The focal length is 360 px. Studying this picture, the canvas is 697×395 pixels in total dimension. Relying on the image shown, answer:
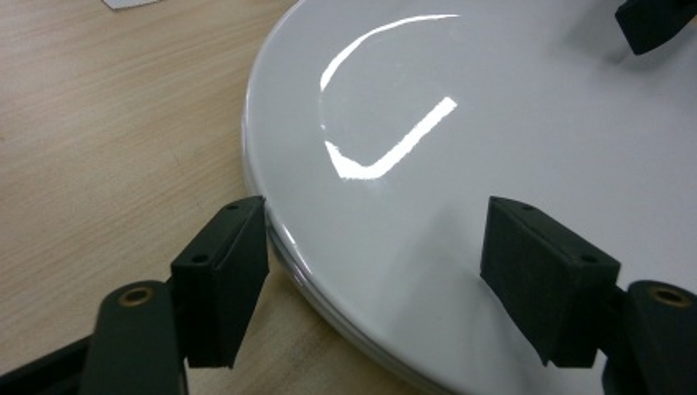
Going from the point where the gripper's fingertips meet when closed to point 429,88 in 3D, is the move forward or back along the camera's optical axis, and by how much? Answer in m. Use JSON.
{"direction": "forward", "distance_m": 0.045}

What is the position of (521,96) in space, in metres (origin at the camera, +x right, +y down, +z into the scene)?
(0.081, -0.047, 0.165)

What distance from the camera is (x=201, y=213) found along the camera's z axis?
0.422 feet

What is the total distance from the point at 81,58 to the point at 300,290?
6.08 inches

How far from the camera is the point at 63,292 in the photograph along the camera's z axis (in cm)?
10.6

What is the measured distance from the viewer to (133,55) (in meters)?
0.170

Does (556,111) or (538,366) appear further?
(556,111)

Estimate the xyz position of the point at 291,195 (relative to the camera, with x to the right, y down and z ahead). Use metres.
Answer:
(-0.016, -0.001, 0.103)

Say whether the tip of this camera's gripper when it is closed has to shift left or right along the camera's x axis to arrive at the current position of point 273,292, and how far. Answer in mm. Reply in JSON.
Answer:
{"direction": "left", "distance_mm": 34}

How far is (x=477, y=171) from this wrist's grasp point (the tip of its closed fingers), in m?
0.043

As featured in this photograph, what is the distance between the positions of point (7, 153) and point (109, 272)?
0.216ft

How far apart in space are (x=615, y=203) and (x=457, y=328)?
82 mm

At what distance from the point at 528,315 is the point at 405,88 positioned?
10.8 cm

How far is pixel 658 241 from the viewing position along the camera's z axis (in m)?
0.112

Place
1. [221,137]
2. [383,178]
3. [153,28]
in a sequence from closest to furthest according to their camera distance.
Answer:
1. [383,178]
2. [221,137]
3. [153,28]

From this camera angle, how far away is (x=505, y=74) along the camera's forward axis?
17.1 centimetres

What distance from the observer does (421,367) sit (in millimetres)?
79

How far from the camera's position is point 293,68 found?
14.3 centimetres

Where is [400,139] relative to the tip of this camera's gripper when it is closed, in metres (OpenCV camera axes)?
(0.010, -0.029, 0.018)

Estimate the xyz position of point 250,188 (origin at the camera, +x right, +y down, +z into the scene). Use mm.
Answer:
(-29, -3, 107)

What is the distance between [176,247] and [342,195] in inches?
2.36

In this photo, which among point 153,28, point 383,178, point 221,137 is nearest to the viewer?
point 383,178

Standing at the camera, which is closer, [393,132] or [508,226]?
[508,226]

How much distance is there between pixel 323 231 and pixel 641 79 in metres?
0.176

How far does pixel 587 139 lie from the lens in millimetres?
149

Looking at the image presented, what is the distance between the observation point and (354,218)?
10.4 centimetres
